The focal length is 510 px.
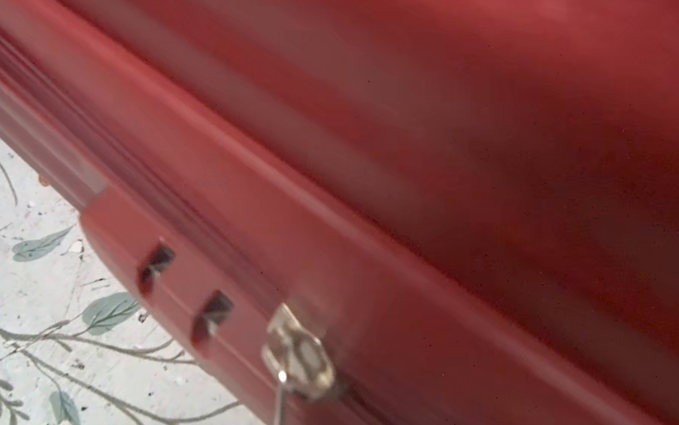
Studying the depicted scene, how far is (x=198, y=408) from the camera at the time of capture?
0.608 ft

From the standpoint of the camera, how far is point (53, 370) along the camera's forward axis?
18.1 centimetres

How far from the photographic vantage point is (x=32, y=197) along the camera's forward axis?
21.5 cm

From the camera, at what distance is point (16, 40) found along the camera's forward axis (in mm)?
64

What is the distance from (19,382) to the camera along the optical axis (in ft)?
0.58

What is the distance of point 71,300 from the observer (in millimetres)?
195

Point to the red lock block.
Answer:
[180,285]

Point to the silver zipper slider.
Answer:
(301,363)

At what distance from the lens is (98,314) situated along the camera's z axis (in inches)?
7.68
